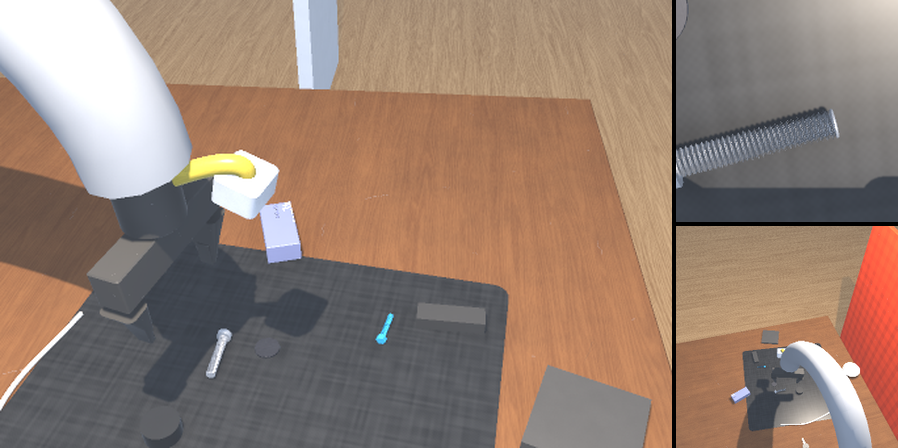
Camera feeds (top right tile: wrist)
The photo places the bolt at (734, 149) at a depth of 185 millimeters.
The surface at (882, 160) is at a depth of 196 millimeters.
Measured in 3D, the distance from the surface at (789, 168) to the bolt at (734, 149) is 19 millimeters.
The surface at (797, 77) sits 190 millimeters from the camera.
